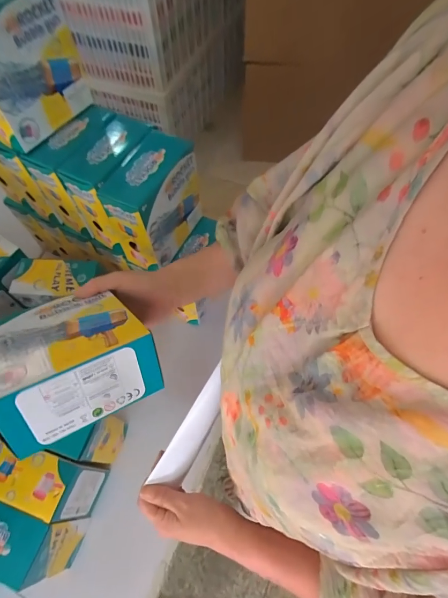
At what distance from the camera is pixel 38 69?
51.9 centimetres

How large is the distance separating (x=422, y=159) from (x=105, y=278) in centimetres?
35.3

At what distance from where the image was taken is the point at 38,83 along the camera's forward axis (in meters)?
0.528

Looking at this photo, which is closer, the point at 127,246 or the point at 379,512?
the point at 379,512

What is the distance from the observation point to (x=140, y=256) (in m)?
0.607

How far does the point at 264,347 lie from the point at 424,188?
14.2cm

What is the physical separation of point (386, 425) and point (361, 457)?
1.12 inches

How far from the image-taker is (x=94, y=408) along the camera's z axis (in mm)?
326

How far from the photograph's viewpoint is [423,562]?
0.179m

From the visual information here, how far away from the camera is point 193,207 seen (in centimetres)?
64.2

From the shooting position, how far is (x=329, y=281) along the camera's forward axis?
23.3 cm

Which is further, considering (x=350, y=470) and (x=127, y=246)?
(x=127, y=246)

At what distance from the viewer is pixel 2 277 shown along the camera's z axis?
0.650m

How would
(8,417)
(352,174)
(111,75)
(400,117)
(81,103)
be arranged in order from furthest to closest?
(111,75) > (81,103) > (8,417) > (352,174) > (400,117)

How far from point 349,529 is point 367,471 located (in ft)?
0.152

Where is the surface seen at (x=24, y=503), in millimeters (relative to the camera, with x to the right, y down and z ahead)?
(-283, 291, 432)

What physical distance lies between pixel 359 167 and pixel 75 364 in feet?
0.916

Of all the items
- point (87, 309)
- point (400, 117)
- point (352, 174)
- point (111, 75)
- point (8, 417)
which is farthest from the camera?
point (111, 75)

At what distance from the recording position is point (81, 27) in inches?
71.44

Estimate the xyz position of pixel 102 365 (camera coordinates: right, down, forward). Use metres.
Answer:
(-0.119, 0.066, 0.314)

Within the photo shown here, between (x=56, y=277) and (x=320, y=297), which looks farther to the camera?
(x=56, y=277)

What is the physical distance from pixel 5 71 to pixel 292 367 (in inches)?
22.17

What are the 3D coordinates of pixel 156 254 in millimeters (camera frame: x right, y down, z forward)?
(-119, -74, 581)
